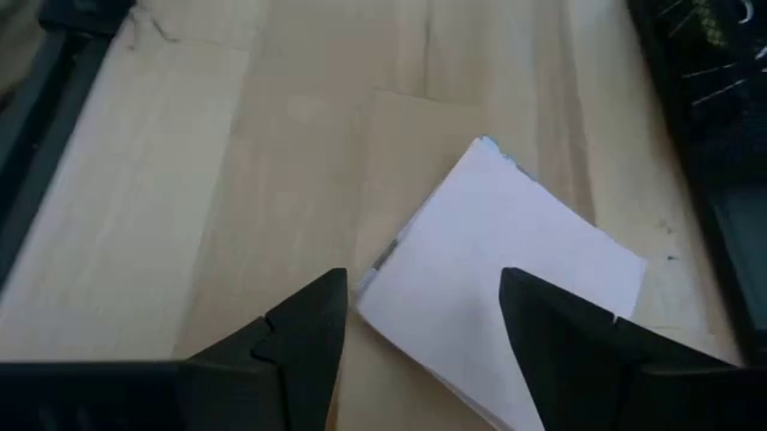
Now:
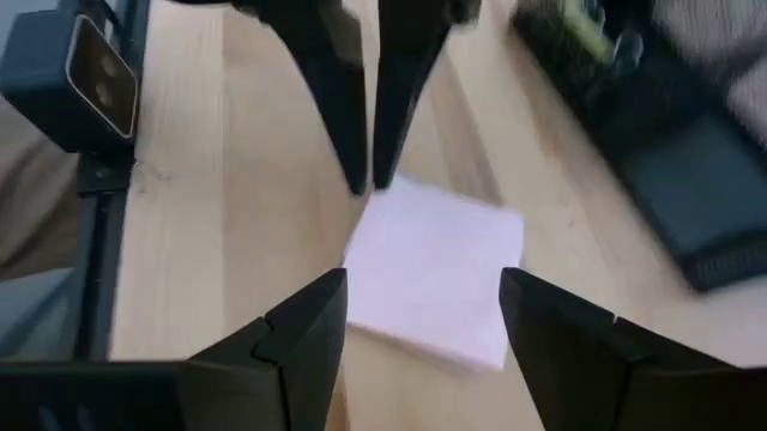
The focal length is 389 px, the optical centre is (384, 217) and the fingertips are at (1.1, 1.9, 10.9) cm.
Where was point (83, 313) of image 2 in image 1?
[3, 180]
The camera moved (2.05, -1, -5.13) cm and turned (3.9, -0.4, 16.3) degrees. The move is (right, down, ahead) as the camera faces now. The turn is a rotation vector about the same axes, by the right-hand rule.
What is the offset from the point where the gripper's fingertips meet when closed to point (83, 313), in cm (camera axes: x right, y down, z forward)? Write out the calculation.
Match in image 1: (3, 180)
Lens distortion: small
Without the rotation = (3, 180) rotated by (-3.9, 0.4, -16.3) degrees = (15, 314)
Parallax in x = 15 - 83 = -68 px
Pixels from centre = 15 - 384 = -369 px
Depth = (focal length * move right - pixels from centre * move ahead) / parallax = (389 * 2.05 - (-369) * (-5.13)) / (-68) = (797.45 - 1892.97) / (-68) = -1095.52 / (-68) = 16.1 cm
Right of the camera ~ -12.7 cm
Down from the camera ~ 4.0 cm
Offset = (right, down, depth) - fingertips = (-12.7, 4.0, 16.1) - (1.1, 1.9, 10.9) = (-13.8, 2.1, 5.2) cm
Would closing now pinch that exact spot? no
